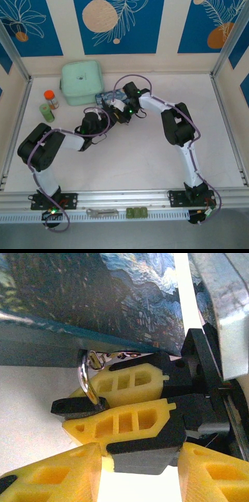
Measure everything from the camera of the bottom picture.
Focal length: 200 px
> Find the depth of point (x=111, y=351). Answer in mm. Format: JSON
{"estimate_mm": 108}
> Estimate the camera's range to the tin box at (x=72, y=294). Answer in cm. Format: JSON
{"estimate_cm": 8.6}
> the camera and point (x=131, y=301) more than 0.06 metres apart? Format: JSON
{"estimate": true}
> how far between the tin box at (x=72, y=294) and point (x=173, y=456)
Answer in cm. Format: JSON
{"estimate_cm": 8.6}
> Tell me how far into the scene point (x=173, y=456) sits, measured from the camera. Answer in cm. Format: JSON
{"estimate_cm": 9.7}
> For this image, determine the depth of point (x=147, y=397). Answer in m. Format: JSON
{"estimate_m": 0.108}
